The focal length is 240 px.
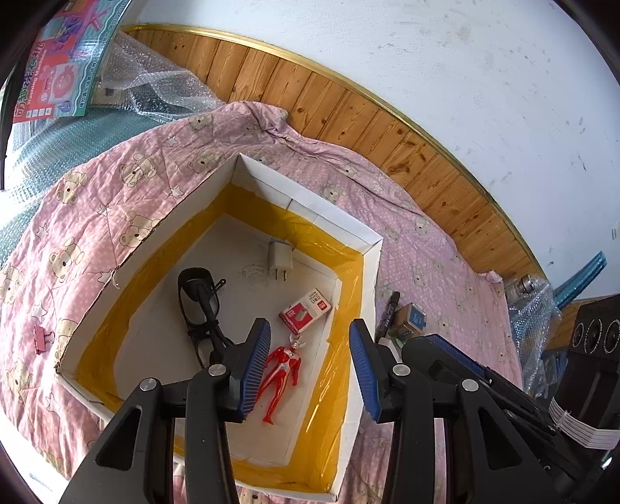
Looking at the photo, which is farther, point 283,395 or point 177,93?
point 177,93

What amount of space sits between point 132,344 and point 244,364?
0.219 meters

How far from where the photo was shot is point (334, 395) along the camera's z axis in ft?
0.696

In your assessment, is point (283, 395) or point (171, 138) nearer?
point (283, 395)

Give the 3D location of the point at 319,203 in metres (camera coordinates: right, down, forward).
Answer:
(0.012, -0.075, 0.294)

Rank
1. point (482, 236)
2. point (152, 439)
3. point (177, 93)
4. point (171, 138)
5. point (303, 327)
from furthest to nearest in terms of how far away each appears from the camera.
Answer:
point (482, 236), point (177, 93), point (171, 138), point (303, 327), point (152, 439)

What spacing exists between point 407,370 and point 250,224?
31.5 cm

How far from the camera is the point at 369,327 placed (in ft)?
0.737

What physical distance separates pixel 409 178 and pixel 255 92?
47.1cm

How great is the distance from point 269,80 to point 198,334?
0.583 meters

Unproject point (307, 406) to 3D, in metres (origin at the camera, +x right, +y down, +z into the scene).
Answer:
(-0.004, 0.176, 0.255)

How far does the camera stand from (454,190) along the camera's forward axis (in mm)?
557

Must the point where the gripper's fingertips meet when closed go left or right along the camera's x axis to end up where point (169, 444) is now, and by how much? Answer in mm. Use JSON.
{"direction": "left", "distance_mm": 46}

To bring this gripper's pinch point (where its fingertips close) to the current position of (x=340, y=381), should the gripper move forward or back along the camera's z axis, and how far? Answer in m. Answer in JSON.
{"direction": "forward", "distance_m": 0.088}

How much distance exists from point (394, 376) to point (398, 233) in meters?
0.545

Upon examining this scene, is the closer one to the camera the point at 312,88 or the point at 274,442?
the point at 274,442

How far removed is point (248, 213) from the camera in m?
0.335

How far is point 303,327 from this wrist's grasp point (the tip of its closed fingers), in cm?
18.2

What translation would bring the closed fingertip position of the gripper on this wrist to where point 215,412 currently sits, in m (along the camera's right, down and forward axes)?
(-0.028, 0.010, -0.074)

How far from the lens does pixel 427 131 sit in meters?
0.474

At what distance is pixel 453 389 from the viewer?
0.067m

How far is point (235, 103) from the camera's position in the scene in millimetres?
457

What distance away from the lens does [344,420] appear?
0.173 m

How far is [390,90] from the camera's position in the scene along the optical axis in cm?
42.9

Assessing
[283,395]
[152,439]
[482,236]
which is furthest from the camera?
[482,236]

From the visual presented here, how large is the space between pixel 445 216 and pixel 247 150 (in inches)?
22.56

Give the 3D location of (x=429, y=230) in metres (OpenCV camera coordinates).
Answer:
(0.339, -0.090, 0.609)
